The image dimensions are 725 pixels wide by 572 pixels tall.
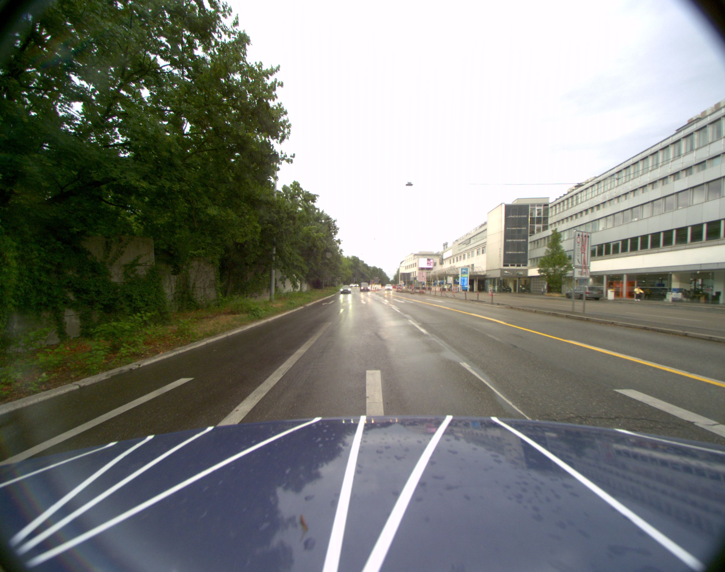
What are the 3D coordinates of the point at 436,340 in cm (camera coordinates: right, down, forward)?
(211, 150, 745)

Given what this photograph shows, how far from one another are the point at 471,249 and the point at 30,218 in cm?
7967

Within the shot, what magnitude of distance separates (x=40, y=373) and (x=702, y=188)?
42.7 metres

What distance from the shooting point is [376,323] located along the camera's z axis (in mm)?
10895

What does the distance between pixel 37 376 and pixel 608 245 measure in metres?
53.2

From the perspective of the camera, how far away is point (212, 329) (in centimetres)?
922

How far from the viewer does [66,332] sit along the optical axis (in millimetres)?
7207

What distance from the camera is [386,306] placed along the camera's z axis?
60.4ft

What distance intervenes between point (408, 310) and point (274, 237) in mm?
10674

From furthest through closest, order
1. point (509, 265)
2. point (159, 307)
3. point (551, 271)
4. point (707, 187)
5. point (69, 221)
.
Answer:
1. point (509, 265)
2. point (551, 271)
3. point (707, 187)
4. point (159, 307)
5. point (69, 221)

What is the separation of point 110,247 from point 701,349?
54.0 ft

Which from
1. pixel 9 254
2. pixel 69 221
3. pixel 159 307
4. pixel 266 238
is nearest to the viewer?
pixel 9 254

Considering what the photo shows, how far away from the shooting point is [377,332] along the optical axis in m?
8.75

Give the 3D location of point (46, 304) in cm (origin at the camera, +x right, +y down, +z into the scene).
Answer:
(-819, 40, 658)

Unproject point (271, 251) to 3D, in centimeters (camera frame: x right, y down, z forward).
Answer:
(-640, -259, 1764)

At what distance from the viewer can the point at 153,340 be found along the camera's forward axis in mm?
6909

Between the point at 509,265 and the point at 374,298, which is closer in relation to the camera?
the point at 374,298

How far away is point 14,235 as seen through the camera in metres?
5.85

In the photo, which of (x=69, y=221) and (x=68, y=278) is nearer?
(x=69, y=221)

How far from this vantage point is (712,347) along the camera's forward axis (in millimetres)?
6143

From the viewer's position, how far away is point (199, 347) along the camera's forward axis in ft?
23.9

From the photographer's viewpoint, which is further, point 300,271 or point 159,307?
point 300,271

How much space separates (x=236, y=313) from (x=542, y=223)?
61043 mm
